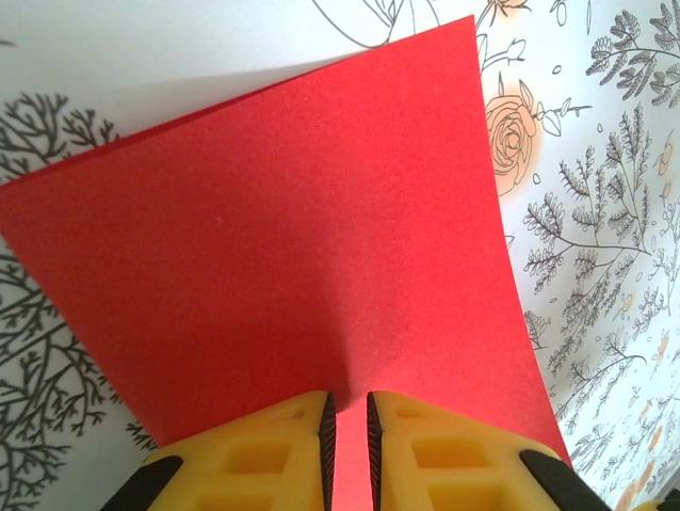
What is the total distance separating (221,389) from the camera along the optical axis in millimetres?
76

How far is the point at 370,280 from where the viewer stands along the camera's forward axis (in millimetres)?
89

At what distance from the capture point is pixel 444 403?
11.7cm

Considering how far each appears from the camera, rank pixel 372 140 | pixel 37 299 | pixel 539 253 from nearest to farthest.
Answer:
pixel 37 299 → pixel 372 140 → pixel 539 253

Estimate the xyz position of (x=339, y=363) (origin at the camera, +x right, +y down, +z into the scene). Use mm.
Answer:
(0, 23, 90)

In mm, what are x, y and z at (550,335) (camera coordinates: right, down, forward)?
(80, 30, 155)

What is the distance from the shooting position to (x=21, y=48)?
0.162 ft

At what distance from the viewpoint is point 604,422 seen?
22.6cm

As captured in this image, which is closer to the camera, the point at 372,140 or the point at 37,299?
the point at 37,299

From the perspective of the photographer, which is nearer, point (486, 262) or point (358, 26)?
point (358, 26)

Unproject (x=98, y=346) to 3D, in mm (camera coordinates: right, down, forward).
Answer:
(-36, 14, 63)

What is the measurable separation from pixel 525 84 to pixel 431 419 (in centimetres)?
8.7

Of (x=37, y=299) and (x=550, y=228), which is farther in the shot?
(x=550, y=228)

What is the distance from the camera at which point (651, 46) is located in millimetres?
143

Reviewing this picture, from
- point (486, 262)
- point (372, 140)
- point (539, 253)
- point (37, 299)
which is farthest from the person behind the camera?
point (539, 253)

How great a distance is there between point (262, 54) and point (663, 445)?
1.417ft

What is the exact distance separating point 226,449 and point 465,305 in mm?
70

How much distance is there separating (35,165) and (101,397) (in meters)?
0.036

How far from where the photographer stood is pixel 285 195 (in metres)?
0.073

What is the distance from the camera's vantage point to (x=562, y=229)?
13.9 centimetres

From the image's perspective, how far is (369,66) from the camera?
0.078m

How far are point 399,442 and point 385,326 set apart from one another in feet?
0.105

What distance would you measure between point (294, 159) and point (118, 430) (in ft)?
0.178
